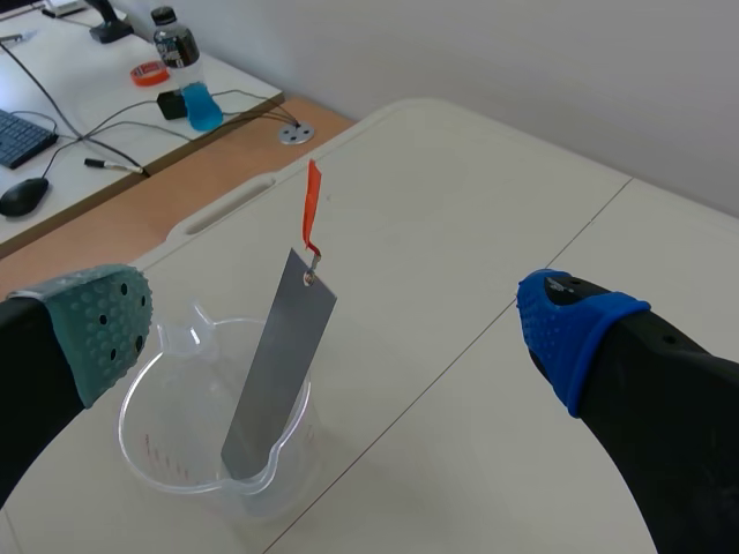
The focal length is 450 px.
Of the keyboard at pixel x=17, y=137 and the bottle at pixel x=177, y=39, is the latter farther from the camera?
No.
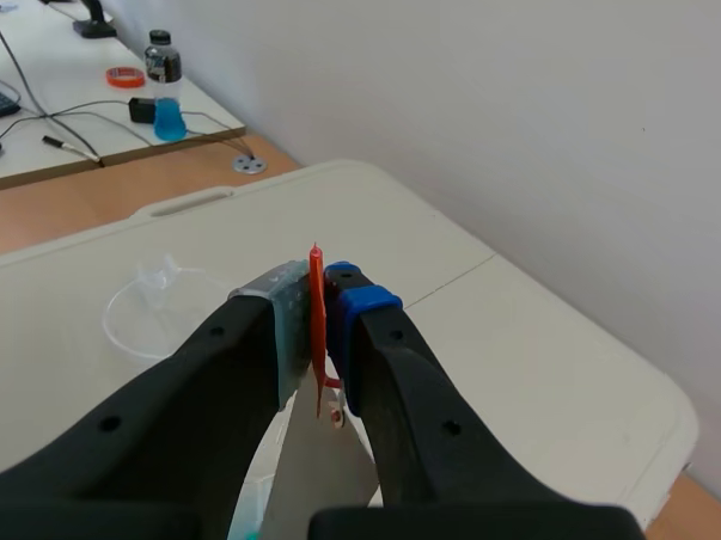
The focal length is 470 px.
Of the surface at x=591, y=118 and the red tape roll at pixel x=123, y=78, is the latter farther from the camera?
Yes.
